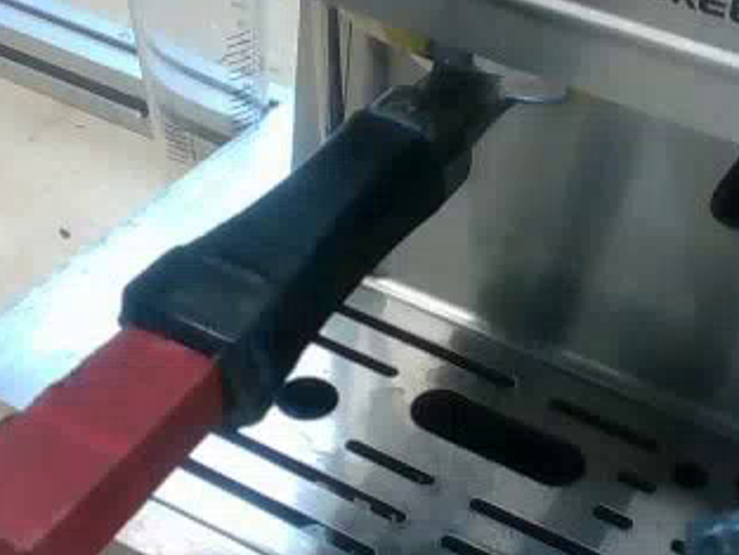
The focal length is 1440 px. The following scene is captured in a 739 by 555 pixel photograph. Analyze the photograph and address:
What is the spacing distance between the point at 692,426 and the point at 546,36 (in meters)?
0.20

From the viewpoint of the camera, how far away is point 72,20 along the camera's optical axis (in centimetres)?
65.9

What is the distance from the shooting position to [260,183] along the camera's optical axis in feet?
1.72

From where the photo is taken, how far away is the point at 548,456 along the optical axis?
0.41 metres

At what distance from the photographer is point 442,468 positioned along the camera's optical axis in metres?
0.41

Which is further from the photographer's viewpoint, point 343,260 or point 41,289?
point 41,289

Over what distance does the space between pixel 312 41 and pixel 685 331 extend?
0.462ft

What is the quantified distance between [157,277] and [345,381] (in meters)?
0.19

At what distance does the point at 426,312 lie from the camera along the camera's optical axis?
1.503ft

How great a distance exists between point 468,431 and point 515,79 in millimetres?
145

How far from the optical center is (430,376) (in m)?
0.43

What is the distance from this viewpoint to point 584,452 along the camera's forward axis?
412 mm

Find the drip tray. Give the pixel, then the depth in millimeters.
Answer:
(492, 553), 382 millimeters

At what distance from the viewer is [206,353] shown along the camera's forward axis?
243 mm

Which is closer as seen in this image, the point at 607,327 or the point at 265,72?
the point at 607,327

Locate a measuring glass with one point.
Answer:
(197,46)

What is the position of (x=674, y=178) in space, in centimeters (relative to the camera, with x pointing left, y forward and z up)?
(-8.2, 38.6, 2.7)

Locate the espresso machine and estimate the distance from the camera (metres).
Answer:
(657,10), 0.235 metres

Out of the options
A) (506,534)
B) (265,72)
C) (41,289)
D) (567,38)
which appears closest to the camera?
(567,38)

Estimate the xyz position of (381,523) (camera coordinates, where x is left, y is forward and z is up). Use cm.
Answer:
(-0.3, 39.1, -6.7)
